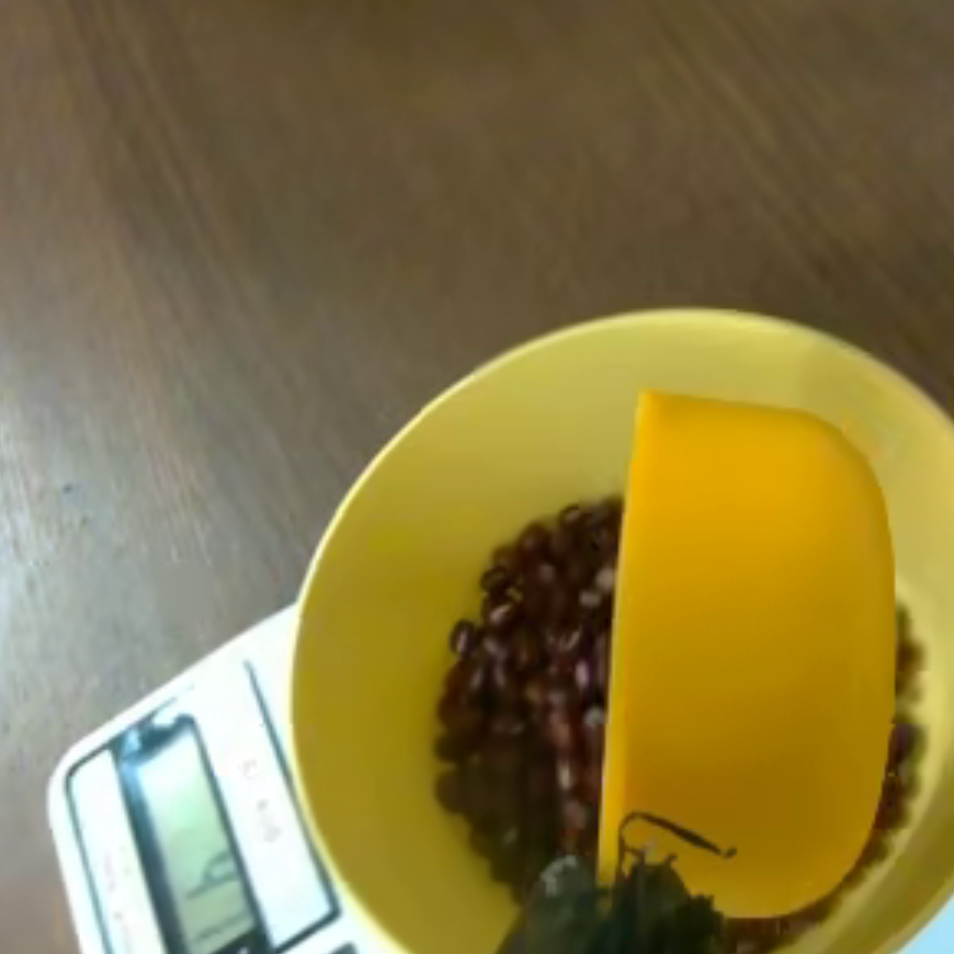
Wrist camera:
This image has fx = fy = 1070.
Which is closest to the camera between the scoop @ [751, 652] and the bowl @ [511, 449]? the scoop
How long is the scoop @ [751, 652] (m)? ~0.061 meters
